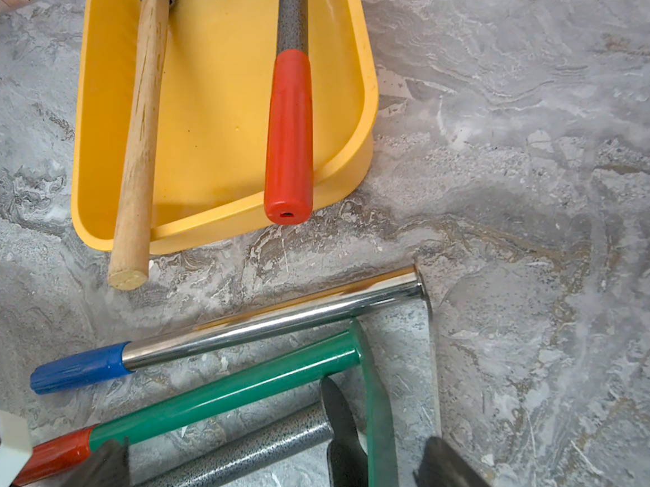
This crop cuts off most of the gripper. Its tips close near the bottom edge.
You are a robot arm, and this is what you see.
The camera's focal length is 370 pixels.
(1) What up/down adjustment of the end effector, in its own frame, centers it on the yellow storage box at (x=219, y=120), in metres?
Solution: 0.030 m up
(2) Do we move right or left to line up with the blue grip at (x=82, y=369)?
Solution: left
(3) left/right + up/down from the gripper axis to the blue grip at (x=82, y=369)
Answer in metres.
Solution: 0.167 m to the left, then 0.143 m down
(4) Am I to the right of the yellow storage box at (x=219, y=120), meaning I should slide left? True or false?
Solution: true
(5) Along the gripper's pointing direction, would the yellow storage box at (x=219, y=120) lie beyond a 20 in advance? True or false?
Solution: false
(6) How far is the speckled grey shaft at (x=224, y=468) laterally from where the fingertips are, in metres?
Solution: 0.037 m to the left
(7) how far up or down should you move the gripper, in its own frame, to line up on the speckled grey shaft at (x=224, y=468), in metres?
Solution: 0.163 m down
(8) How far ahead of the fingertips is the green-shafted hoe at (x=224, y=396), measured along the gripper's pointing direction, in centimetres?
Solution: 13.3 cm
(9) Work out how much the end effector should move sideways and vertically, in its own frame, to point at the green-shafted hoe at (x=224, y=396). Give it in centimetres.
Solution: 3.8 cm to the left, then 12.1 cm down
